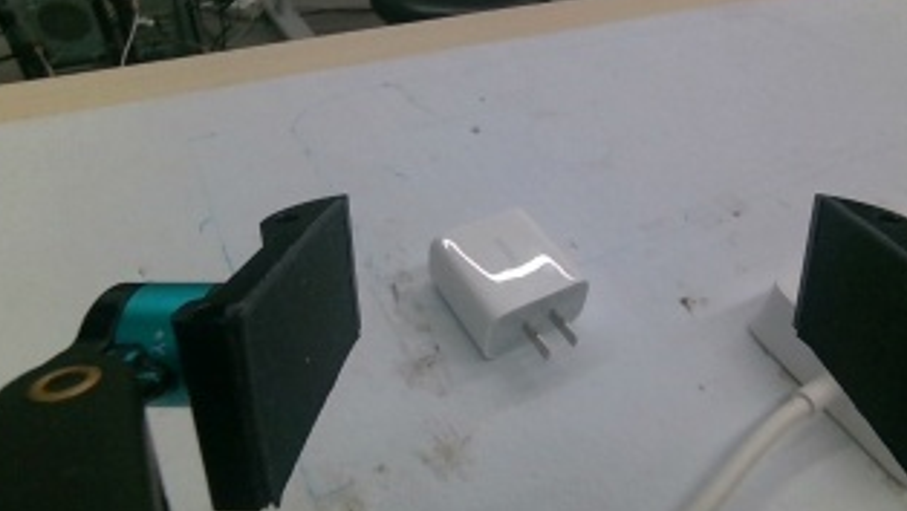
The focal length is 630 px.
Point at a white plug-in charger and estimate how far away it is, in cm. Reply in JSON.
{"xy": [512, 287], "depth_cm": 24.0}
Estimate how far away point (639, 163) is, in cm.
35.4
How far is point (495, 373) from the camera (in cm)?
24.2
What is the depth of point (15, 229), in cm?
26.9
